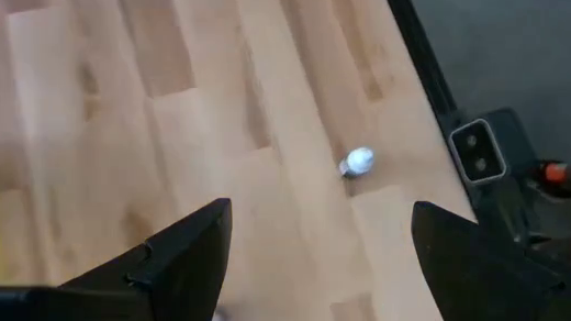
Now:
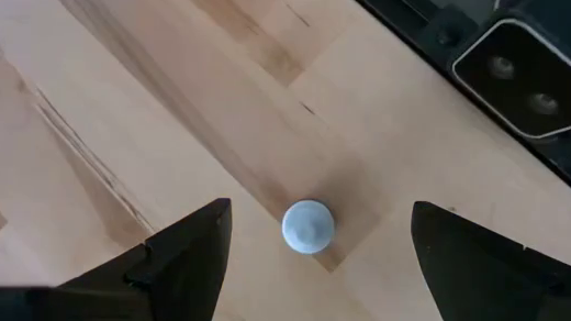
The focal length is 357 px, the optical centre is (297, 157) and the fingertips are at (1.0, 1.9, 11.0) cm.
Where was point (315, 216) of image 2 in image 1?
[366, 157]
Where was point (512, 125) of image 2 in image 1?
[463, 172]
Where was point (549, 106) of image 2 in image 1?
[483, 166]
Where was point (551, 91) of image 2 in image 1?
[486, 158]
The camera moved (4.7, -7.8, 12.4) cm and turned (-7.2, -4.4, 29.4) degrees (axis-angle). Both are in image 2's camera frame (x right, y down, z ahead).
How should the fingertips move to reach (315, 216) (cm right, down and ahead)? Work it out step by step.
Match in image 1: (366, 157)
Lens distortion: small
With the camera's turn undone = (366, 157) rotated by (7.2, 4.4, -29.4) degrees = (374, 71)
Parallax in y = 71 - 216 = -145 px
Pixels from centre = 71 - 157 = -86 px
Depth = (focal length * move down - pixels from centre * move ahead) / parallax = (357 * (-7.8) - (-86) * 12.4) / (-145) = (-2784.6 - (-1066.4)) / (-145) = -1718.2 / (-145) = 11.8 cm
Right of the camera = (x - centre x) * depth / focal length = (315 - 297) * 11.8 / 357 = 0.6 cm
Down from the camera = (y - centre y) * depth / focal length = (216 - 157) * 11.8 / 357 = 2.0 cm
From the fingertips = (right, down, depth) - fingertips = (0.6, 2.0, 11.8) - (1.0, 1.9, 11.0) = (-0.4, 0.1, 0.8) cm
Between the fingers? maybe
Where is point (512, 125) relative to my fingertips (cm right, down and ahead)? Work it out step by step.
Match in image 1: (463, 172)
Lens distortion: small
With the camera's turn undone = (463, 172) rotated by (7.2, 4.4, -29.4) degrees = (473, 33)
Parallax in y = 33 - 125 = -92 px
Pixels from centre = 33 - 157 = -124 px
Depth = (focal length * move down - pixels from centre * move ahead) / parallax = (357 * (-7.8) - (-124) * 12.4) / (-92) = (-2784.6 - (-1537.6)) / (-92) = -1247 / (-92) = 13.6 cm
Right of the camera = (x - centre x) * depth / focal length = (512 - 297) * 13.6 / 357 = 8.2 cm
Down from the camera = (y - centre y) * depth / focal length = (125 - 157) * 13.6 / 357 = -1.2 cm
From the fingertips = (right, down, depth) - fingertips = (8.2, -1.2, 13.6) - (1.0, 1.9, 11.0) = (7.2, -3.1, 2.6) cm
Between the fingers? no
